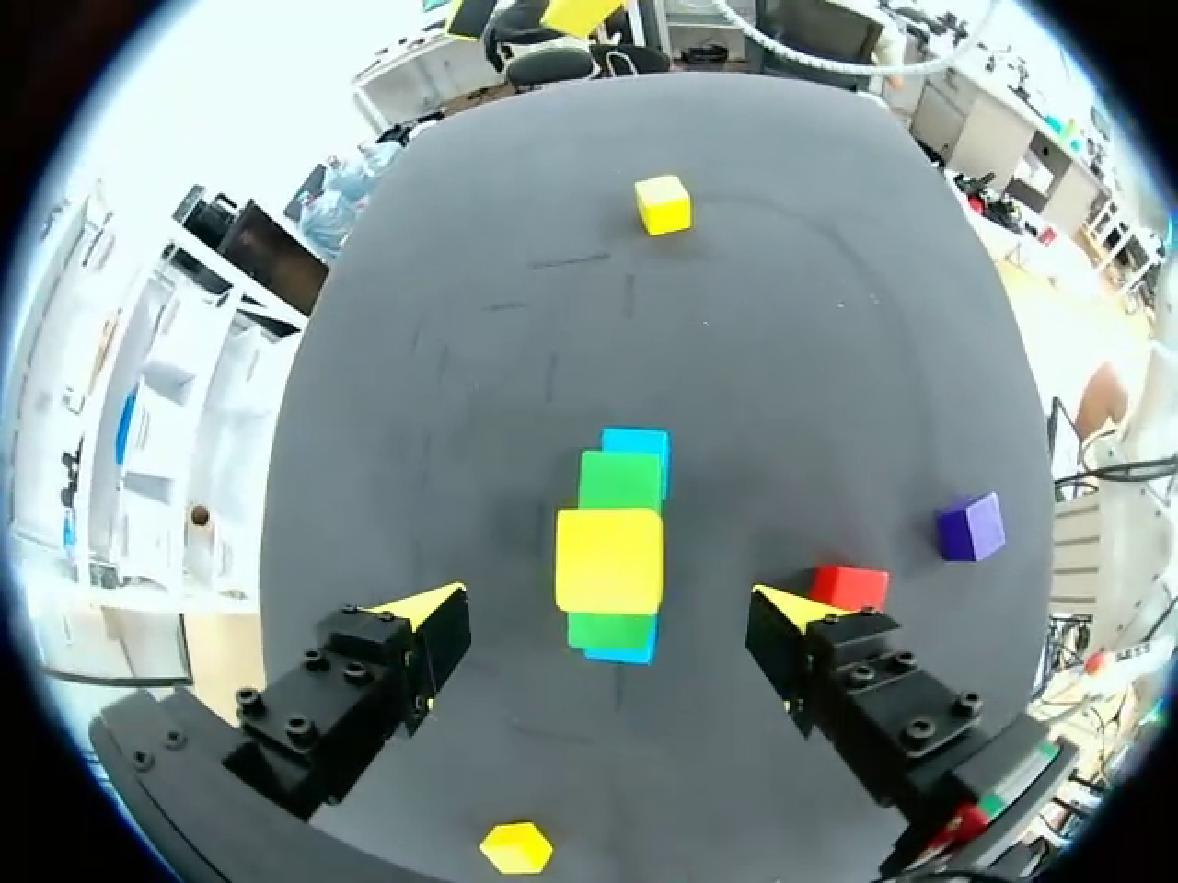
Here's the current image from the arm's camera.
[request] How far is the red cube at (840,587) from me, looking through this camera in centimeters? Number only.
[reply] 14.3
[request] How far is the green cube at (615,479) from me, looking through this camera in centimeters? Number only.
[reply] 14.6
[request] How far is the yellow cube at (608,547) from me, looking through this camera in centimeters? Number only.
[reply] 12.2
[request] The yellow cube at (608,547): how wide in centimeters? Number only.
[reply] 3.4
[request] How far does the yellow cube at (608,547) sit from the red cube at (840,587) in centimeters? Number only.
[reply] 11.1
